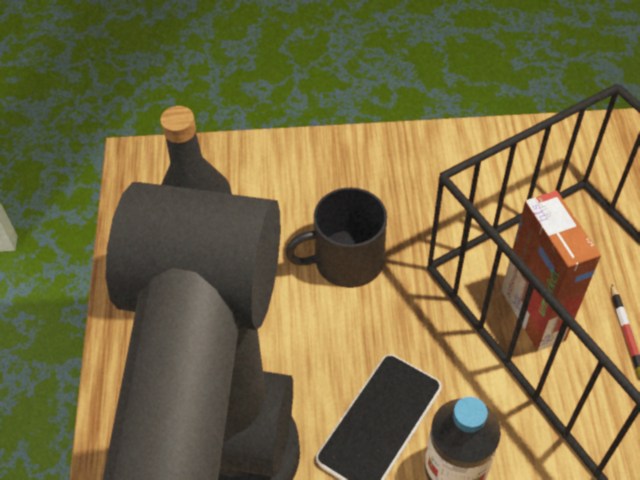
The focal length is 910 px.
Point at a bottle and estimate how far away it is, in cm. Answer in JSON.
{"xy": [462, 441], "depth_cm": 84.6}
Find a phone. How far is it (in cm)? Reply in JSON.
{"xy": [379, 422], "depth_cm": 97.1}
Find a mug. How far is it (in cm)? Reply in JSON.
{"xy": [346, 226], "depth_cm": 111.3}
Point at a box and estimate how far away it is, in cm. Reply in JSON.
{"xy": [553, 262], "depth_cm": 91.0}
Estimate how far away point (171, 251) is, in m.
0.63
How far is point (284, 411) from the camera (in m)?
0.87
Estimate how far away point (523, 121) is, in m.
1.22
